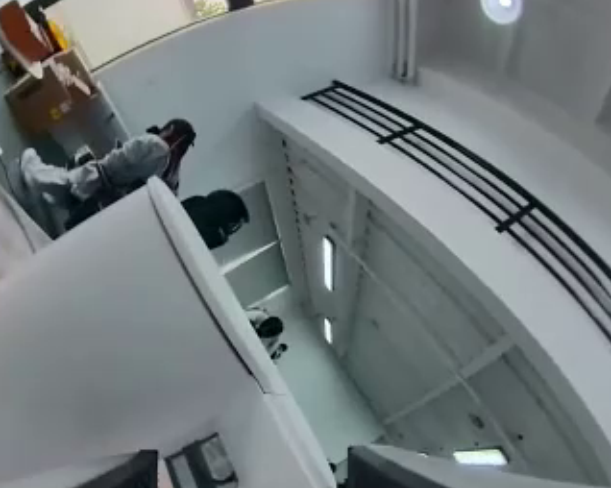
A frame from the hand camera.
I need to know which of pixel (362,54) and pixel (433,298) is farther from the camera. pixel (362,54)
what is distance between pixel (291,168) and pixel (83,64)
Answer in m. 3.03
Which is further into the scene, pixel (291,168) or pixel (83,64)? pixel (291,168)
What is the depth value of pixel (204,131), in m? 3.69
Depth to pixel (27,120), please. Answer in m. 1.90
Where along the depth axis is pixel (160,150), counting from the camera, in m? 1.34
